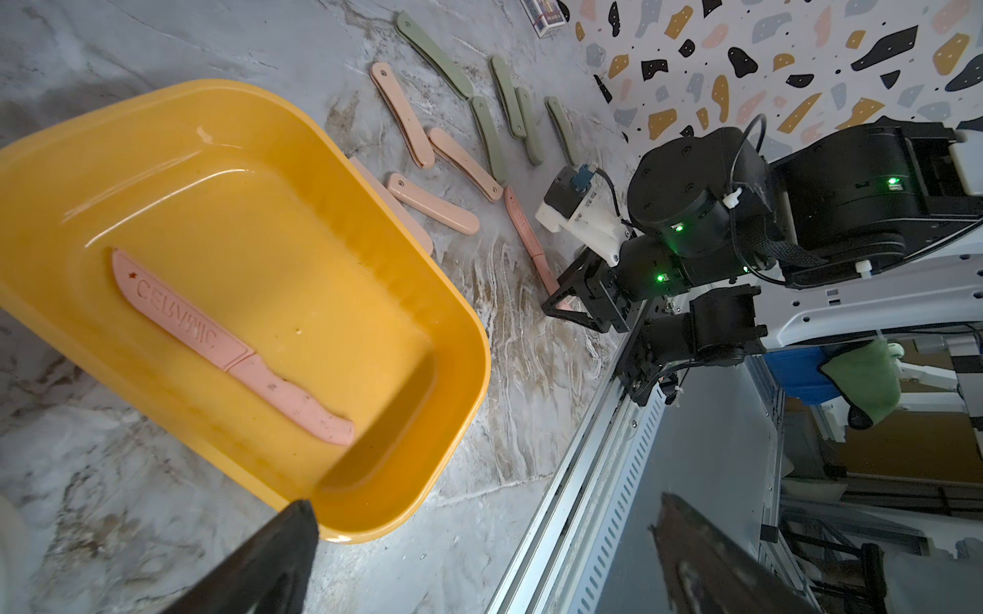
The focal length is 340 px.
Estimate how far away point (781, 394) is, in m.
0.909
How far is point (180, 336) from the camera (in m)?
0.202
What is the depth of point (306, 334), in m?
0.246
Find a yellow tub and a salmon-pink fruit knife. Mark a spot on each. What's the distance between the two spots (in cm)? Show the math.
Yellow tub: at (196, 175), depth ≈ 21.9 cm
Salmon-pink fruit knife: at (145, 290), depth ≈ 19.7 cm
Offset across the image ≈ 7.1 cm
Depth offset = 21.9 - 19.7 = 2.2 cm
Distance = √(offset across the image² + depth offset²) = √(7.1² + 2.2²) = 7.4 cm
